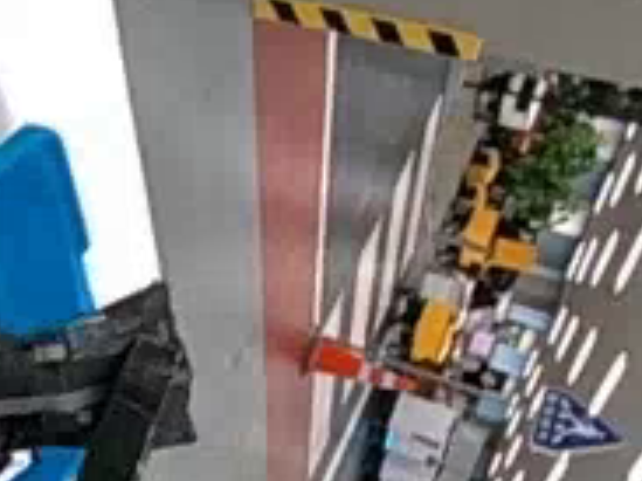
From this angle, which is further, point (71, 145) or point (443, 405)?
point (443, 405)

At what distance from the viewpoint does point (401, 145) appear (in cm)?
607.0

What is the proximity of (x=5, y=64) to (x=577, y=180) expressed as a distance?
33.796 feet

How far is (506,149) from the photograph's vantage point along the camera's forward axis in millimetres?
10188

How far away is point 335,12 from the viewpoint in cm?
264.2

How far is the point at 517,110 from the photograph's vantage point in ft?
30.89

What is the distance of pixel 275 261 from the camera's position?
386.9 centimetres

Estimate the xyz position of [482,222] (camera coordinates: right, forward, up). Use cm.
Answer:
(195.1, 981.6, 20.2)

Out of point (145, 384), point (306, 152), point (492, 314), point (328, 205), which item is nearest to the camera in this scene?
point (145, 384)

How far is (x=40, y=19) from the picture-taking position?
51.7 cm

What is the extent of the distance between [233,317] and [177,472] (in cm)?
75.6

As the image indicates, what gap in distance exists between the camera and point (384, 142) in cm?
541.6

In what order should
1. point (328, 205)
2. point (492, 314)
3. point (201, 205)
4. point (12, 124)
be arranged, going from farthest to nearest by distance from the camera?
point (492, 314)
point (328, 205)
point (201, 205)
point (12, 124)

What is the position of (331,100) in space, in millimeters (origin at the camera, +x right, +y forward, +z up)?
(38, 3972, 712)

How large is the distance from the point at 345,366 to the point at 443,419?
9.513 feet

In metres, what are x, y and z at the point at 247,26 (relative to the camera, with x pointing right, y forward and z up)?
(-0.271, 2.755, 0.764)

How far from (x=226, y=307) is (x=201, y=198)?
2.350ft

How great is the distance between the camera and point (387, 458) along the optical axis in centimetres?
796.5

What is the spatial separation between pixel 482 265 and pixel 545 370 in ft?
4.76

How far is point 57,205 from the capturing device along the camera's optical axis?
483mm

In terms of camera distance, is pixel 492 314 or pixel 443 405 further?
pixel 492 314

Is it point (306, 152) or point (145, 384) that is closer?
point (145, 384)

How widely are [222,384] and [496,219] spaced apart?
6.90 m
